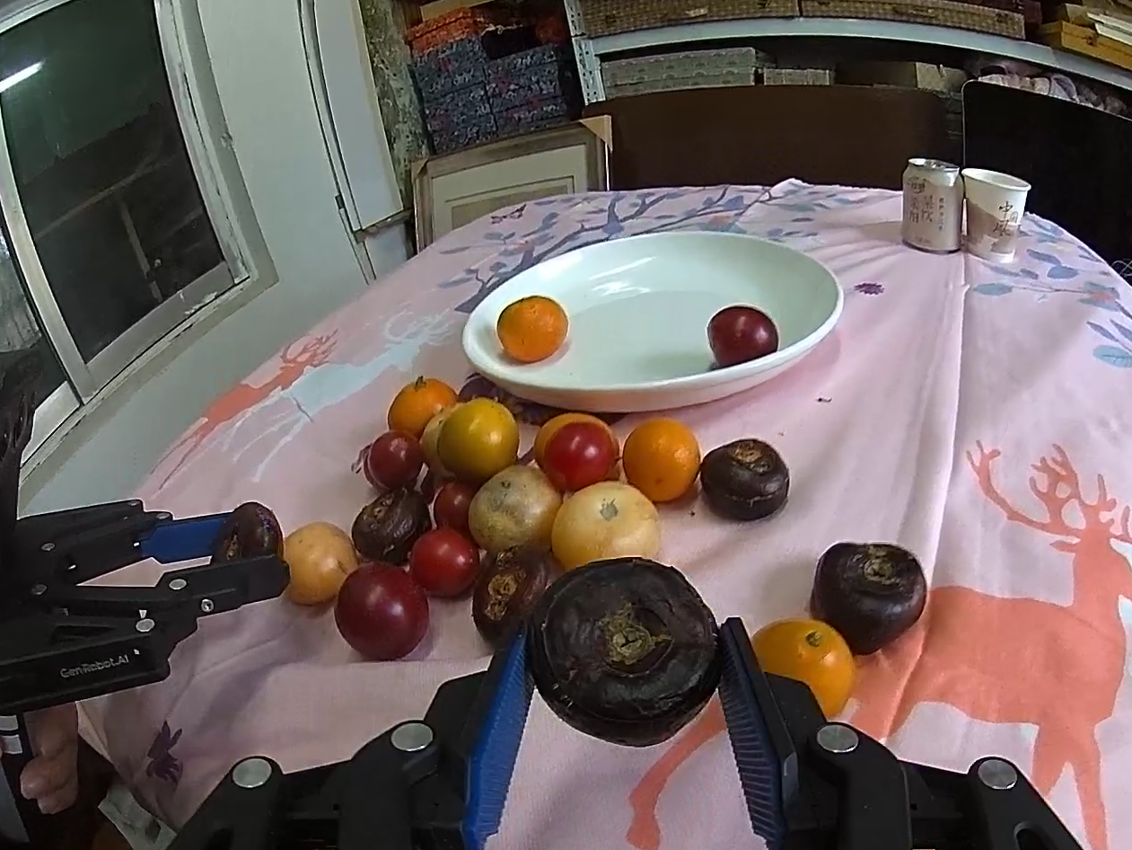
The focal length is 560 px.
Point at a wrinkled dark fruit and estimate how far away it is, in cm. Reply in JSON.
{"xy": [621, 633], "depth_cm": 11.1}
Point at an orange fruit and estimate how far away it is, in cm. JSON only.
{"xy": [661, 451], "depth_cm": 24.1}
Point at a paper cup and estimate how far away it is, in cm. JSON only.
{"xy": [995, 199], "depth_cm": 38.2}
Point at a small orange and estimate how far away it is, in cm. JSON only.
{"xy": [531, 329], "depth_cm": 34.1}
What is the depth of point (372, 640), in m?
0.193
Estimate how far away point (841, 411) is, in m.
0.285
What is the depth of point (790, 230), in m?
0.524
